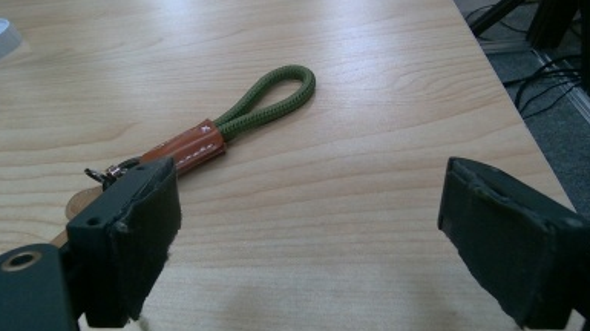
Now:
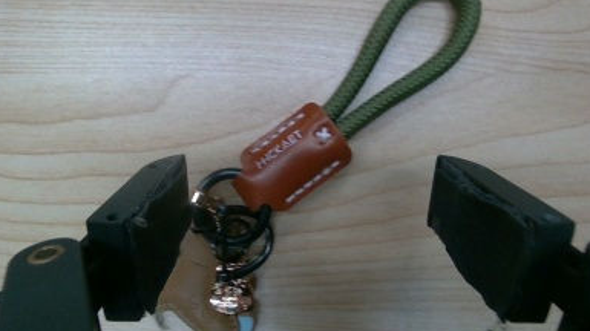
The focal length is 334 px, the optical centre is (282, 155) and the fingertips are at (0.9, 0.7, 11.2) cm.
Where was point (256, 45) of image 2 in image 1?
[185, 106]
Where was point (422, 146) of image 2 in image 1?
[282, 147]
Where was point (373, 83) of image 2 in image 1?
[249, 113]
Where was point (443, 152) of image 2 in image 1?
[297, 150]
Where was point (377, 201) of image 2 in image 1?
[245, 181]
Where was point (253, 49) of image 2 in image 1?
[181, 107]
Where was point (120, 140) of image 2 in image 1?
[82, 155]
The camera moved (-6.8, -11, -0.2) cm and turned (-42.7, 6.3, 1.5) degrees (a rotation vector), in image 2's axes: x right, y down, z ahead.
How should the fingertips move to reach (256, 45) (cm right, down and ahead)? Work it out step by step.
Same point in image 1: (185, 106)
Lens distortion: small
With the camera's turn undone = (185, 106) rotated by (42.7, -6.3, -1.5) degrees = (63, -268)
Disparity in y = -268 − 45 = -313 px
Pixels from centre = -268 − 155 = -423 px
Depth = (focal length × move down − pixels from centre × move ahead) ÷ disparity = (334 × (-11) − (-423) × (-0.2)) ÷ (-313) = (-3674 − 84.6) ÷ (-313) = -3758.6 ÷ (-313) = 12.0 cm
Right of the camera = (x − centre x) × depth ÷ focal length = (256 − 282) × 12.0 ÷ 334 = -0.9 cm
Down from the camera = (y − centre y) × depth ÷ focal length = (45 − 155) × 12.0 ÷ 334 = -4.0 cm
Offset = (right, down, depth) − fingertips = (-0.9, -4.0, 12.0) − (0.9, 0.7, 11.2) = (-1.8, -4.7, 0.8) cm
Would closing now pinch that exact spot? no
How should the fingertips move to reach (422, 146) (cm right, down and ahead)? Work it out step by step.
Same point in image 1: (282, 147)
Lens distortion: small
With the camera's turn undone = (282, 147) rotated by (42.7, -6.3, -1.5) degrees = (231, -169)
Disparity in y = -169 − 146 = -315 px
Pixels from centre = -169 − 155 = -324 px
Depth = (focal length × move down − pixels from centre × move ahead) ÷ disparity = (334 × (-11) − (-324) × (-0.2)) ÷ (-315) = (-3674 − 64.8) ÷ (-315) = -3738.8 ÷ (-315) = 11.9 cm
Right of the camera = (x − centre x) × depth ÷ focal length = (422 − 282) × 11.9 ÷ 334 = 5.0 cm
Down from the camera = (y − centre y) × depth ÷ focal length = (146 − 155) × 11.9 ÷ 334 = -0.3 cm
Offset = (right, down, depth) − fingertips = (5.0, -0.3, 11.9) − (0.9, 0.7, 11.2) = (4.1, -1.0, 0.7) cm
Would closing now pinch that exact spot? maybe
